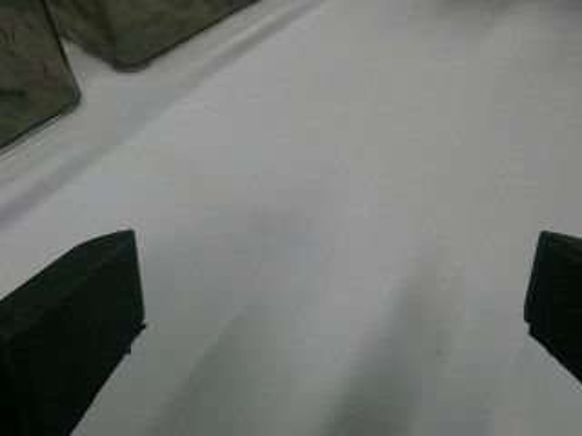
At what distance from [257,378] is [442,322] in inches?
2.57

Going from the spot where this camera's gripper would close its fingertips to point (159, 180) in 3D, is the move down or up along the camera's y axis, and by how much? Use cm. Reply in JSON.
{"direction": "up", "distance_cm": 2.2}

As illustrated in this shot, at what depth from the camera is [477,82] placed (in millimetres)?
221

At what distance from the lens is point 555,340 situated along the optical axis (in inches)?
2.98

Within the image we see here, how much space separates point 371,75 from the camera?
215 millimetres

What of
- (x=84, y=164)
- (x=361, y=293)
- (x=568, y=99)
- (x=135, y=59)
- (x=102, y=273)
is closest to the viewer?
(x=102, y=273)

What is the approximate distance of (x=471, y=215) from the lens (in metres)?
0.163

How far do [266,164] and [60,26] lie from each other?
0.136 m

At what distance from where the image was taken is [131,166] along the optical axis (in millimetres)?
163

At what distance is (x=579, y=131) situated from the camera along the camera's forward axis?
0.203m

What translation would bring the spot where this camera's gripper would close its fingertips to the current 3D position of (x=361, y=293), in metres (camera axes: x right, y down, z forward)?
(0.013, 0.019, 0.025)

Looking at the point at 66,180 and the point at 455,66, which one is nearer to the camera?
the point at 66,180

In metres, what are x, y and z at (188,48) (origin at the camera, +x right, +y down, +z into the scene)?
(-0.055, -0.092, 0.214)

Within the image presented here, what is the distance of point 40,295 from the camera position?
0.205ft

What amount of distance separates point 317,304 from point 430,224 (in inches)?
2.34

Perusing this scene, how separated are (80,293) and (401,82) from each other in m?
0.196

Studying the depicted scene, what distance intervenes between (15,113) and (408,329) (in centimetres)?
17.0

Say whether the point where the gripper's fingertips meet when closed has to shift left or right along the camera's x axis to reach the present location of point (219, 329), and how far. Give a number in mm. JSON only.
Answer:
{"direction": "left", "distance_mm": 35}

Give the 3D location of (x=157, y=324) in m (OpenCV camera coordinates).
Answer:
(-0.042, 0.034, 0.125)

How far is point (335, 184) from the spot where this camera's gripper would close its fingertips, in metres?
0.058

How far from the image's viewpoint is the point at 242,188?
0.161m

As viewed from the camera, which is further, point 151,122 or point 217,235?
point 151,122

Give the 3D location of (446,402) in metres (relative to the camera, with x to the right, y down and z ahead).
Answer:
(0.047, 0.056, 0.119)

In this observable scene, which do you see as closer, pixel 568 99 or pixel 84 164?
pixel 84 164

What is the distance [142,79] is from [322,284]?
0.449 ft

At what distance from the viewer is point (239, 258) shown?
0.465 feet

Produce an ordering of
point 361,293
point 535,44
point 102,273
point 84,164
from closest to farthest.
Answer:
point 102,273 < point 361,293 < point 84,164 < point 535,44
